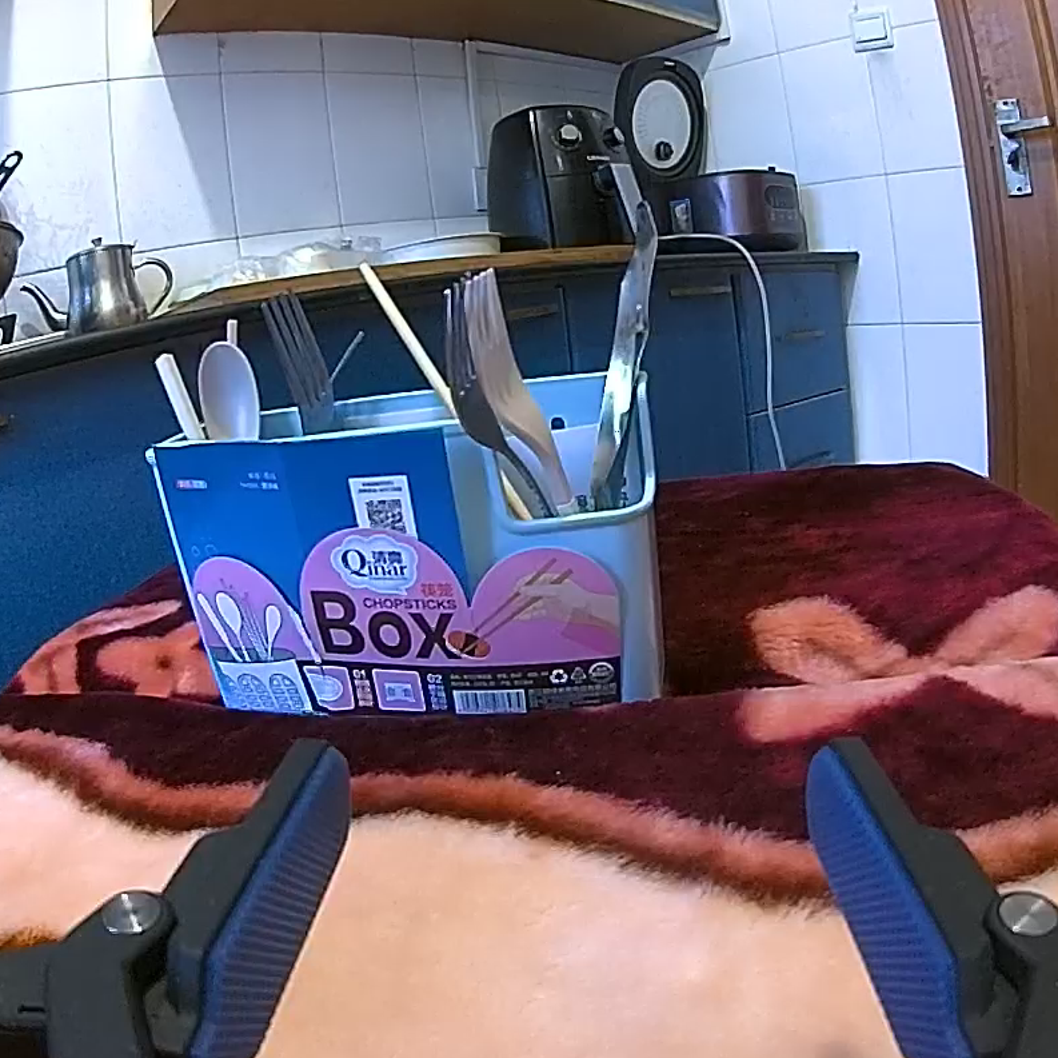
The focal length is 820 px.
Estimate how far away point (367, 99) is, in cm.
128.8
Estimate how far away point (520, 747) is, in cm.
26.0
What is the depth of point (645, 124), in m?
1.49
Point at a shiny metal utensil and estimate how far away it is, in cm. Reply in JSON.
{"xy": [464, 387], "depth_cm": 24.4}
